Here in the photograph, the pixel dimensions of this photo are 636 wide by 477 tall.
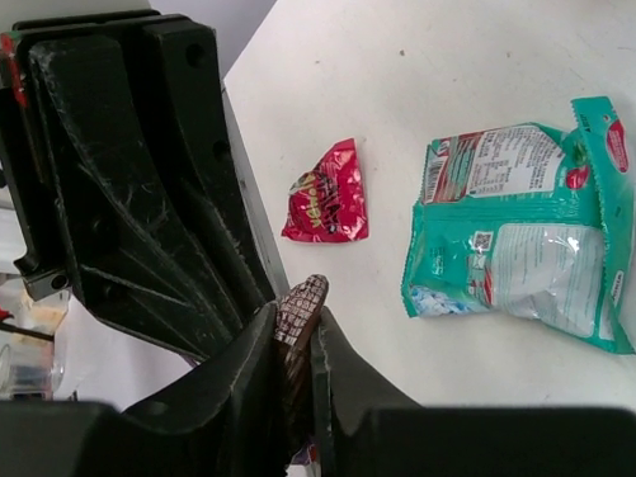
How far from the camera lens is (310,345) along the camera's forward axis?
0.401ft

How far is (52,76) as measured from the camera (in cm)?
13.3

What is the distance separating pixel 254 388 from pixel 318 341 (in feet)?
0.080

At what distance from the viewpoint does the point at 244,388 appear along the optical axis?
8.4cm

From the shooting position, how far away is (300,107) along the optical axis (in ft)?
1.752

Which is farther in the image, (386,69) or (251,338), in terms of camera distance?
(386,69)

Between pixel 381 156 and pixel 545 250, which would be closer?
pixel 545 250

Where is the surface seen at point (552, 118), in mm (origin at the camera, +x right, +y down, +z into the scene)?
(148, -76, 316)

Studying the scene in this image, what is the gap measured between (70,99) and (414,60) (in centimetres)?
33.9

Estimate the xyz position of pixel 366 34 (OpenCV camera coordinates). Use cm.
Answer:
(4.6, -19.3, 47.9)

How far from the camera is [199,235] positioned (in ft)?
0.581

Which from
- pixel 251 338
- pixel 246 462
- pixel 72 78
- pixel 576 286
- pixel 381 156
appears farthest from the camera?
pixel 381 156

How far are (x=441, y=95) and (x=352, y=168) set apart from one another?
0.092 meters

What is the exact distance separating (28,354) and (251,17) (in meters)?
0.704

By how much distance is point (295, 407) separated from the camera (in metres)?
0.115

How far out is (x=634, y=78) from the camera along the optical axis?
0.939 ft

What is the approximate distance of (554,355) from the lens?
0.915 ft
